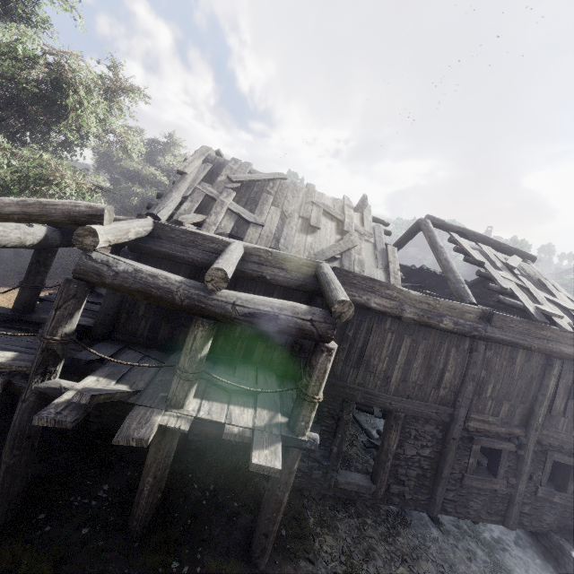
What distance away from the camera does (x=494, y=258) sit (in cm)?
1089

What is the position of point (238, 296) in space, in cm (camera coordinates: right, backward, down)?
(-87, -509, 17)

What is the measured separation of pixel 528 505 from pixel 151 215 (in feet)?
44.6

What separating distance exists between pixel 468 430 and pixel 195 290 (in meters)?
8.45

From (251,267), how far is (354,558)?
7.58 metres

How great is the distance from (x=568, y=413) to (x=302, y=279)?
8778 mm

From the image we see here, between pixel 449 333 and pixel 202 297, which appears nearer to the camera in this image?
pixel 202 297

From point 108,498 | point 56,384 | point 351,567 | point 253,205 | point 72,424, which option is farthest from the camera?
point 253,205

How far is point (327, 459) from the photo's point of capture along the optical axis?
25.8ft

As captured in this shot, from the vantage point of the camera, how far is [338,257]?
28.5 feet

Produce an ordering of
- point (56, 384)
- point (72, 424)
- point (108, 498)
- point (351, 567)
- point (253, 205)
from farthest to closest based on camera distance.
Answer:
point (253, 205), point (351, 567), point (108, 498), point (56, 384), point (72, 424)

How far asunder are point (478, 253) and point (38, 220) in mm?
12855

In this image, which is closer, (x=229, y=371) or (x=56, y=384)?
(x=56, y=384)

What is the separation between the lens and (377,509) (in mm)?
8820

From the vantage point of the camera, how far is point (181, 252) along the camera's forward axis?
6.92m

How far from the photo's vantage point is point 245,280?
7.20m

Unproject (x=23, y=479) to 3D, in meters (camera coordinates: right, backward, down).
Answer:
(-4.61, -5.02, 3.37)

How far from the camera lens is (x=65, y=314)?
15.7 feet

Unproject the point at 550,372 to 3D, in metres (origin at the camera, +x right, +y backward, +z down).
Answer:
(7.45, -8.12, 2.42)

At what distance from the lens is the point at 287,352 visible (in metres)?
7.46

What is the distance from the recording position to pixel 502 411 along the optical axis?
823 centimetres

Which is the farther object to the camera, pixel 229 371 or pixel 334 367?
pixel 334 367

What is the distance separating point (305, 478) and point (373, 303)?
512 cm
